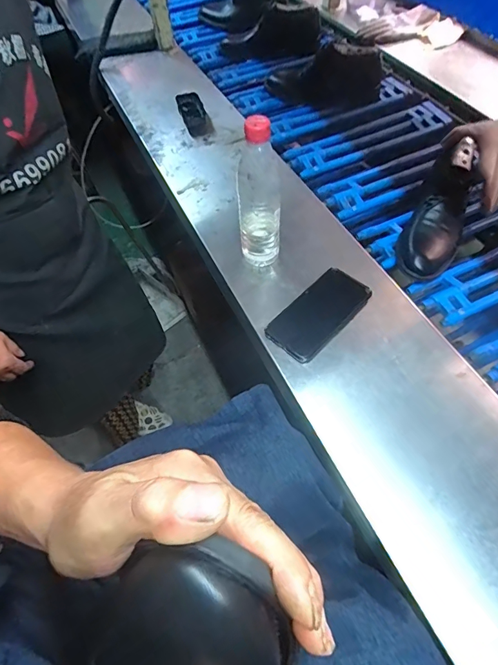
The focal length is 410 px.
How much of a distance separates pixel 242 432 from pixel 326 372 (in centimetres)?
15.7

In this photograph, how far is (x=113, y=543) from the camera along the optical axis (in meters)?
0.164

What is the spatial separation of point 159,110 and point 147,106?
36mm

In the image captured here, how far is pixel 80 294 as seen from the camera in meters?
0.734

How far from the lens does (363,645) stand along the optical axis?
14.23 inches

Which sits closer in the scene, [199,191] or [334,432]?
[334,432]

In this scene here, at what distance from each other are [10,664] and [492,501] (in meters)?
0.459

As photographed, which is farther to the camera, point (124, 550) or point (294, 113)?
point (294, 113)

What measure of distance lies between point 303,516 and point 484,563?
0.189 m

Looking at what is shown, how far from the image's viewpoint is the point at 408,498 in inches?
18.16

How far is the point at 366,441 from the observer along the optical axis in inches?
19.88

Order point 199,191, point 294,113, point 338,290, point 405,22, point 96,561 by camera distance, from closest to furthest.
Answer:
point 96,561 < point 338,290 < point 199,191 < point 294,113 < point 405,22

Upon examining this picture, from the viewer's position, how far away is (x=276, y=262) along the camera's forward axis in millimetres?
677

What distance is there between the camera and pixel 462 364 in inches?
21.71

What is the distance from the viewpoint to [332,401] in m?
0.535

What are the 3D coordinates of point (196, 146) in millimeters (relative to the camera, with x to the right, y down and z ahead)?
(-115, -404, 891)

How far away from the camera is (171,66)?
1.138 meters

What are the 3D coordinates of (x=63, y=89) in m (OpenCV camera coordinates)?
(-0.576, -0.755, 1.271)

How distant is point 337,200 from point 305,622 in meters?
0.776

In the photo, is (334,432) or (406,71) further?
(406,71)

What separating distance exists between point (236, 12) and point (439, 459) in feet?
4.607

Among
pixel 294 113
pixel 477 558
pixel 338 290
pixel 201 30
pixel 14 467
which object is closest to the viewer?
pixel 14 467

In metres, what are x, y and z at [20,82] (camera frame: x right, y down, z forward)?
(-0.273, -0.299, 0.490)
